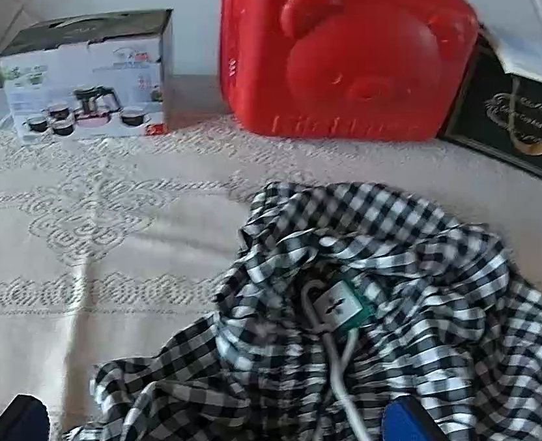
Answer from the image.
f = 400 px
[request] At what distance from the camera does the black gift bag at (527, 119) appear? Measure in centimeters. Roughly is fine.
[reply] 45 cm
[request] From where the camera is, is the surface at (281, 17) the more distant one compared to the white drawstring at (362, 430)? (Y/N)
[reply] Y
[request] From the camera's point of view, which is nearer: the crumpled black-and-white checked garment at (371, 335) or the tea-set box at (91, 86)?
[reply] the crumpled black-and-white checked garment
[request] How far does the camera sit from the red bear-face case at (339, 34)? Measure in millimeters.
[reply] 362 mm
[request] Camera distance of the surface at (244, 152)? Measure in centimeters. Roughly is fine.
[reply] 45 cm
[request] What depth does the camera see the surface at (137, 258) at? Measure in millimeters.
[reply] 335 mm
